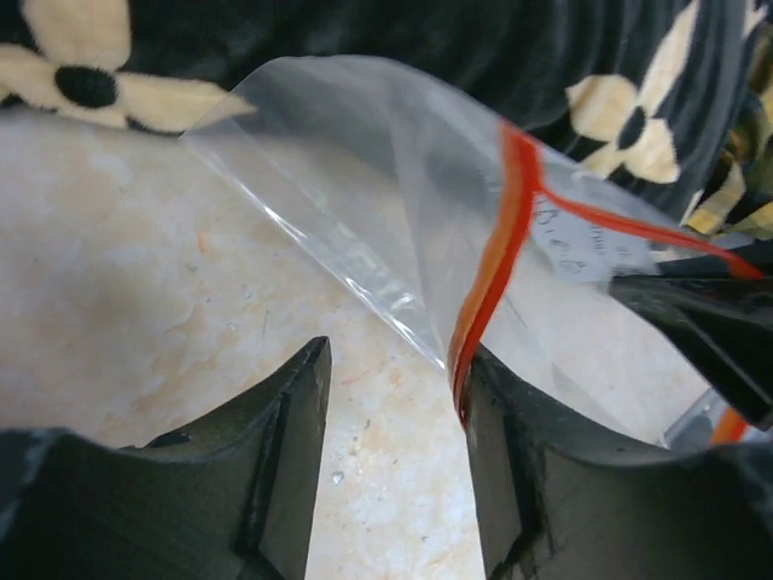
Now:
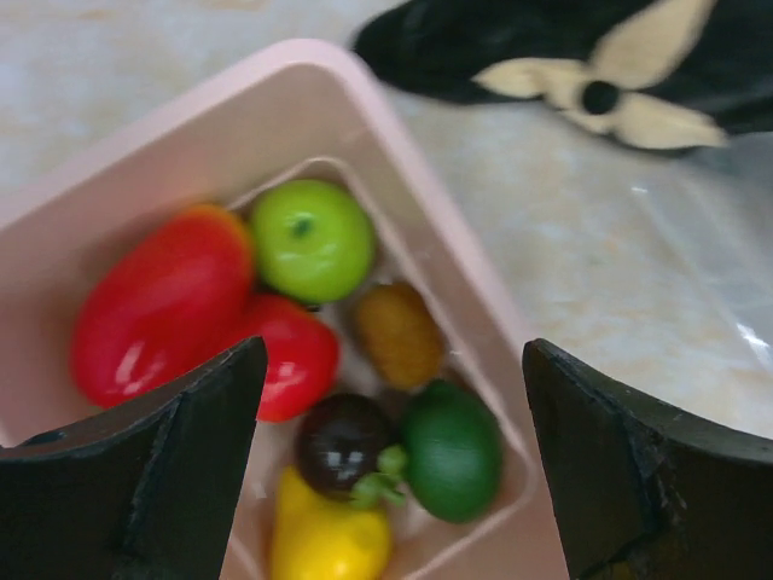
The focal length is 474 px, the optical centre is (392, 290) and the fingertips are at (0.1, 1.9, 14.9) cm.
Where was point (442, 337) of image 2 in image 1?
out of view
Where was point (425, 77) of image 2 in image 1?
out of view
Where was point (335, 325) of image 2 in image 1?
out of view
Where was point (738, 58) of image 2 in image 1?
[187, 17]
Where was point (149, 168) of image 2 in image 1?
out of view
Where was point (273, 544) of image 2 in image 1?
out of view
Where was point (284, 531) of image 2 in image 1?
out of view
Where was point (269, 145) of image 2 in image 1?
out of view
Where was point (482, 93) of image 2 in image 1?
out of view
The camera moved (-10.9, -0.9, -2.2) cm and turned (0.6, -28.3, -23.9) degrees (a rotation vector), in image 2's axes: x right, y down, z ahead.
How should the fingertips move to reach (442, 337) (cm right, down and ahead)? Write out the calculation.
In image 1: out of view, so can't triangulate
Depth by eye ~ 30.0 cm
Right of the camera = (x - centre x) * depth / focal length = (442 - 392) * 30.0 / 474 = 3.2 cm
Down from the camera = (y - centre y) * depth / focal length = (337 - 290) * 30.0 / 474 = 3.0 cm
Offset = (right, down, depth) - fingertips = (3.2, 3.0, 30.0) - (0.1, 1.9, 14.9) = (3.1, 1.1, 15.1) cm
Would the fingertips close on that exact spot? no
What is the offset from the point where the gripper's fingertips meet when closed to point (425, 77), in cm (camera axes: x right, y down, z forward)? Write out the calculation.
In image 1: out of view, so can't triangulate
Depth by eye ~ 31.2 cm
Right of the camera = (x - centre x) * depth / focal length = (425 - 392) * 31.2 / 474 = 2.2 cm
Down from the camera = (y - centre y) * depth / focal length = (77 - 290) * 31.2 / 474 = -14.0 cm
Offset = (right, down, depth) - fingertips = (2.2, -14.0, 31.2) - (0.1, 1.9, 14.9) = (2.1, -15.9, 16.3) cm
Would the fingertips close on that exact spot? no
